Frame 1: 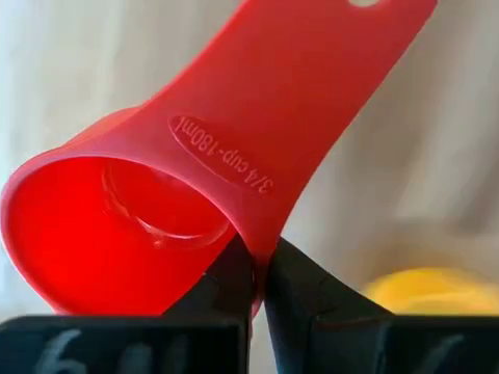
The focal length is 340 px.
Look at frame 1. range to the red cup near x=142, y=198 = 12.8 centimetres
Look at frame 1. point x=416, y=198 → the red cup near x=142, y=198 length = 14.1 centimetres
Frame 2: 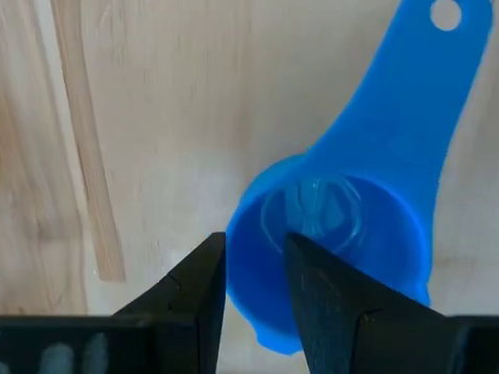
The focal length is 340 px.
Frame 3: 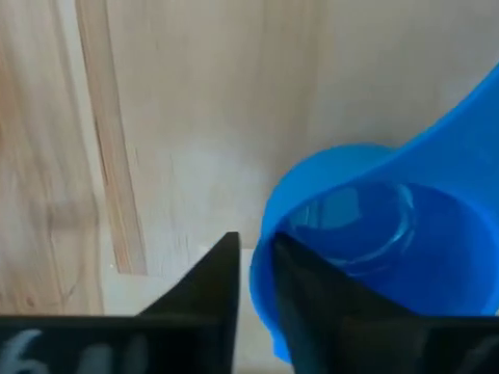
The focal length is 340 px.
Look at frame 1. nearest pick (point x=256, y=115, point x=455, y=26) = point x=256, y=115
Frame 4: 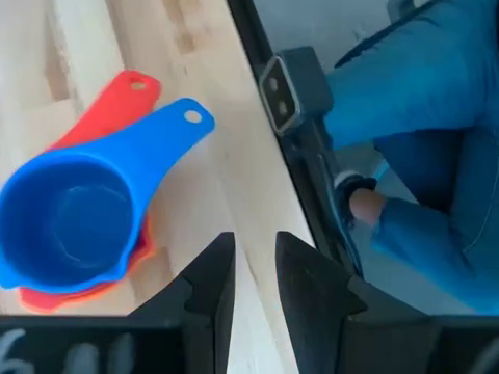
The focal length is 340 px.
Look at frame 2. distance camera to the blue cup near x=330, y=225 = 13.8 centimetres
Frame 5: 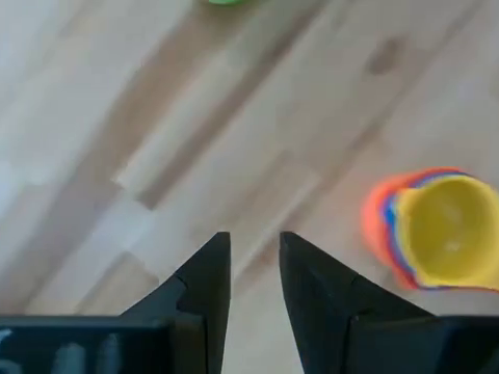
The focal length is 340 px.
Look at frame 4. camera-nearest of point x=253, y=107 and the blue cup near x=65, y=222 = the blue cup near x=65, y=222
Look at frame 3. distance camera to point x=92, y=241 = 16.6 centimetres
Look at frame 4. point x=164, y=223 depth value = 23.8 centimetres
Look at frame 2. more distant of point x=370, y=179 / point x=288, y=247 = point x=370, y=179
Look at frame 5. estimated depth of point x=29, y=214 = 27.4 centimetres
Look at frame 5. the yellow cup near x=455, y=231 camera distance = 24.5 centimetres
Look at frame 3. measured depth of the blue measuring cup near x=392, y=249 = 13.4 centimetres
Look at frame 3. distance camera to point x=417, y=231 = 12.9 centimetres
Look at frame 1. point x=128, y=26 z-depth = 19.1 centimetres
